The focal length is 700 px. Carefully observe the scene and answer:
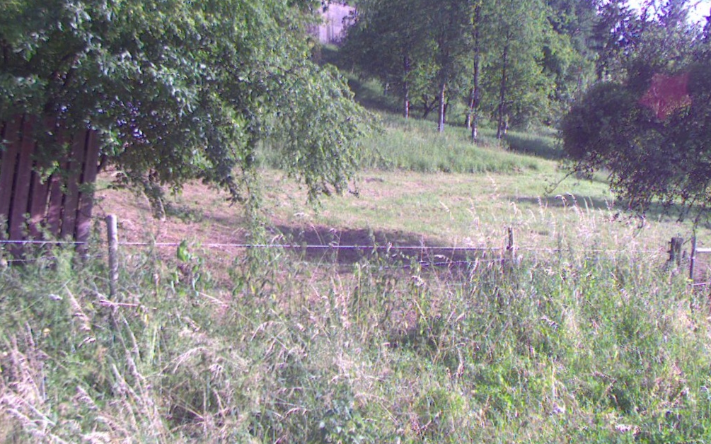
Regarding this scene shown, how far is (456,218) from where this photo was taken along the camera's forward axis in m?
23.1

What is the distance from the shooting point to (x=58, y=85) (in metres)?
9.20

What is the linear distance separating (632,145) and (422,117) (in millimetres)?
46145

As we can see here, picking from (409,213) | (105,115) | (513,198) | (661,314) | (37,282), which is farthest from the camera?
(513,198)

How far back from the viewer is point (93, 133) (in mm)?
8636

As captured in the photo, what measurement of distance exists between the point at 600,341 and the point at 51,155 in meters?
6.27

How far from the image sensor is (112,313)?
4296 millimetres

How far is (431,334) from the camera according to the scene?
6018mm

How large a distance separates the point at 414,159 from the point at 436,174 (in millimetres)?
2073

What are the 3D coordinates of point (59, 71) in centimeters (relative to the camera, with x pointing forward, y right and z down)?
(915, -388, -190)

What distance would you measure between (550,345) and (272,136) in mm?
3736

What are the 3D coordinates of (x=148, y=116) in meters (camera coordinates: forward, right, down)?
(8.43, -2.49, -1.22)

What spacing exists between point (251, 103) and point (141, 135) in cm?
199

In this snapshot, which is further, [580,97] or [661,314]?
[580,97]

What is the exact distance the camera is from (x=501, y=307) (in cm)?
630

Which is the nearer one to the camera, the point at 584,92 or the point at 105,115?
the point at 105,115

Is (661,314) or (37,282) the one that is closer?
(37,282)

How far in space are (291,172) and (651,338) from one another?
4086 millimetres

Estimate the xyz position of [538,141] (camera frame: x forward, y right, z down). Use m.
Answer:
(55.27, 14.21, -5.97)

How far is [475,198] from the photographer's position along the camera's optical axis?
2820 centimetres

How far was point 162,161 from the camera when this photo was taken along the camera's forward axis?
10.2 m

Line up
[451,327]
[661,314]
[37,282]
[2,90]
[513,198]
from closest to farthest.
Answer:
[37,282] < [451,327] < [2,90] < [661,314] < [513,198]

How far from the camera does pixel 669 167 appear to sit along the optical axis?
51.0 ft
